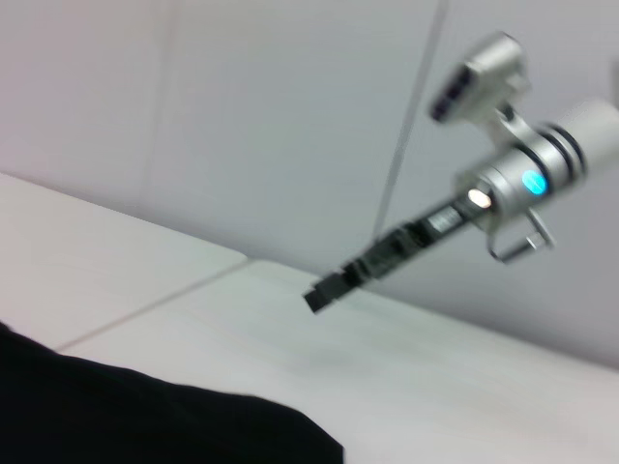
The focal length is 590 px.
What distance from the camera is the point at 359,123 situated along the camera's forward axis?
794 mm

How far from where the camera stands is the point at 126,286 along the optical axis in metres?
0.645

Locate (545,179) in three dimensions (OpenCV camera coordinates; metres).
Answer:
(0.193, -0.045, 0.474)

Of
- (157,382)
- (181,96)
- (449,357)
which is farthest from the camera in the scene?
(181,96)

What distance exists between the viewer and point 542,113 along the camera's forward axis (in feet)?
2.375

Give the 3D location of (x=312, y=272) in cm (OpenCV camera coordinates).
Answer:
(1.4, 5.4, 85.4)

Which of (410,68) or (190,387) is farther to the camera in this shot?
(410,68)

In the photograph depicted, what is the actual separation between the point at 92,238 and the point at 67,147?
24.1cm

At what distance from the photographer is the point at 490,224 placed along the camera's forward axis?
1.592ft

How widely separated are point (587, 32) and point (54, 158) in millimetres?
781

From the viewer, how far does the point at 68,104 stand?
92.4cm

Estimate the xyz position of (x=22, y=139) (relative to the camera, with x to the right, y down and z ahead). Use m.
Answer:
(-0.453, -0.155, 0.963)

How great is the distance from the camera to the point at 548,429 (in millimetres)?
548

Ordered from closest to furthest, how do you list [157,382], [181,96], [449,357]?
1. [157,382]
2. [449,357]
3. [181,96]

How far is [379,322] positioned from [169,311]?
0.256 m

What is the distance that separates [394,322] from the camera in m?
0.729

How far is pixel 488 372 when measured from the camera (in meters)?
0.647

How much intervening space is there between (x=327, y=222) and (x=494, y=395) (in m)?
0.338

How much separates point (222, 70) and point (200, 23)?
71 mm

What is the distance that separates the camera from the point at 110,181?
0.928 m

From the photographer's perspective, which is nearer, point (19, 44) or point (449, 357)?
point (449, 357)

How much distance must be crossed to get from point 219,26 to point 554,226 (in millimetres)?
521

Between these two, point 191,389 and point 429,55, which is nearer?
point 191,389
